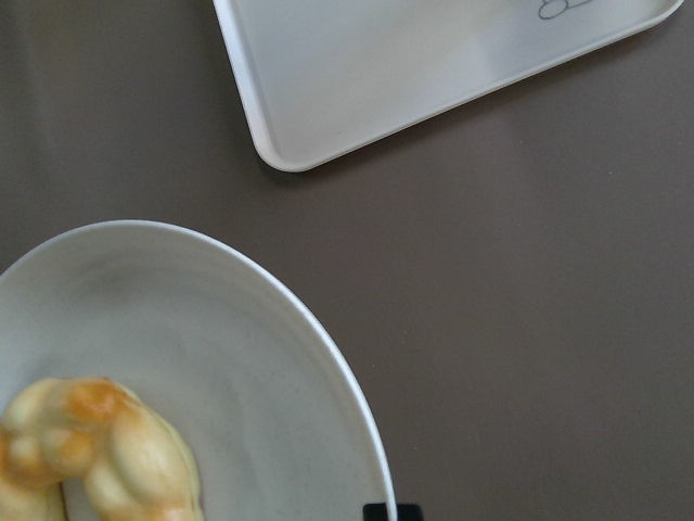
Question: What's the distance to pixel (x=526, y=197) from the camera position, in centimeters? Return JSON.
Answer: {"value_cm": 32.8}

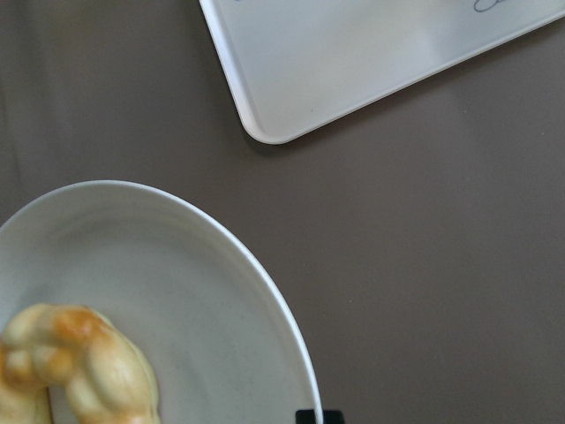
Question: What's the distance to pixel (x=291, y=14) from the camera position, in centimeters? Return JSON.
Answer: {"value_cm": 38.3}

